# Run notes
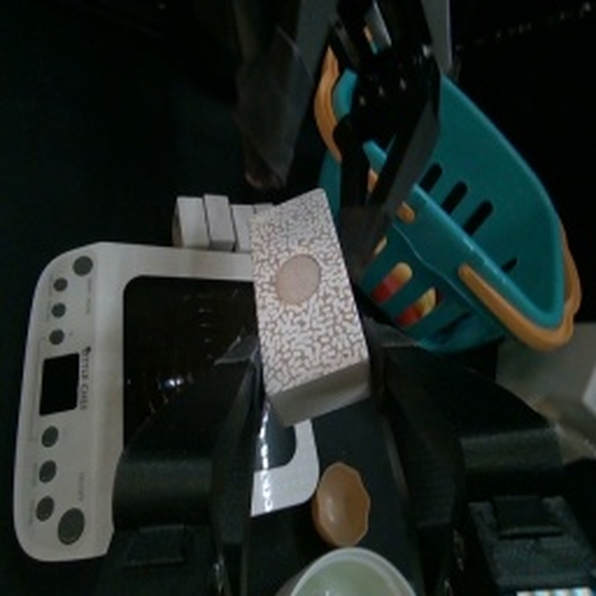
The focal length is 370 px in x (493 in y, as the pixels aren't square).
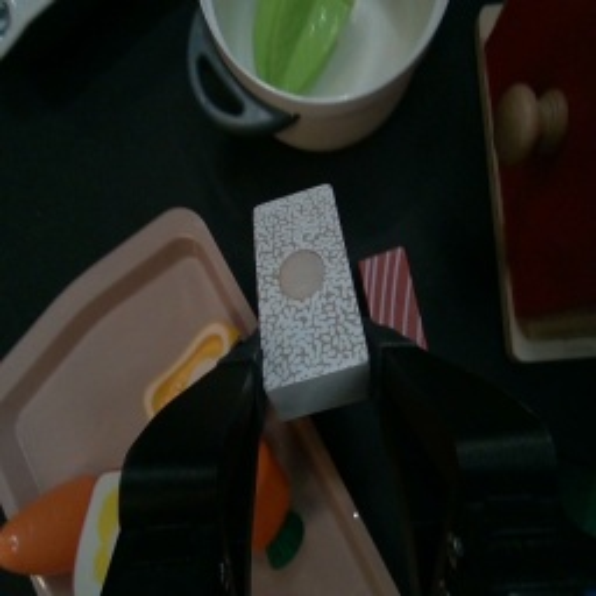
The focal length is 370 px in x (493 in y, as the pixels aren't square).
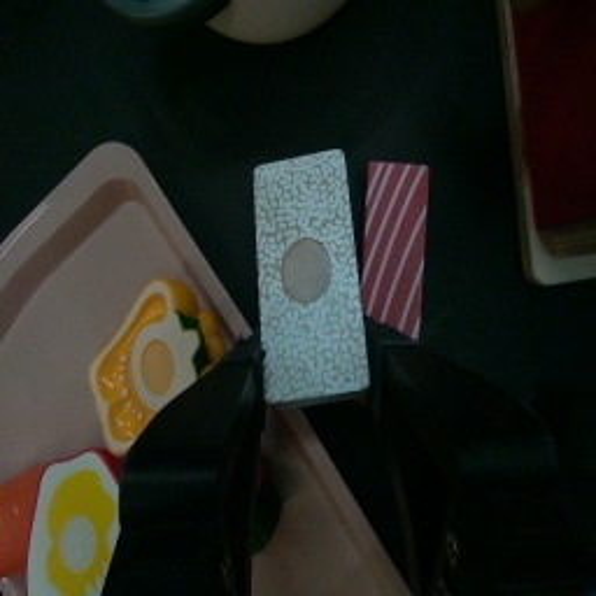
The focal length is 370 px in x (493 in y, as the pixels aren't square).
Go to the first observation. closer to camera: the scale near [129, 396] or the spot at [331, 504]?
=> the scale near [129, 396]
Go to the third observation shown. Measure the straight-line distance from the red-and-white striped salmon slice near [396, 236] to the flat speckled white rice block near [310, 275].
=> approx. 43 mm
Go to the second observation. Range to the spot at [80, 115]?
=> approx. 222 mm
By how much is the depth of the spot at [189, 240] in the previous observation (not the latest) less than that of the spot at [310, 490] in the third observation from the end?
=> 42 mm
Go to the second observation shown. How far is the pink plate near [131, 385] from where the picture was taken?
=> approx. 200 mm
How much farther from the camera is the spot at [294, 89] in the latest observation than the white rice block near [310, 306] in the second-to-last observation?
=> 40 mm
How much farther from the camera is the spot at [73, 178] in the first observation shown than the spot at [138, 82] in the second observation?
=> 67 mm
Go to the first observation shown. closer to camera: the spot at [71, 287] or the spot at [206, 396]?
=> the spot at [206, 396]
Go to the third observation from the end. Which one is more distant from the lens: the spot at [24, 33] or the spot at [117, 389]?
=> the spot at [24, 33]
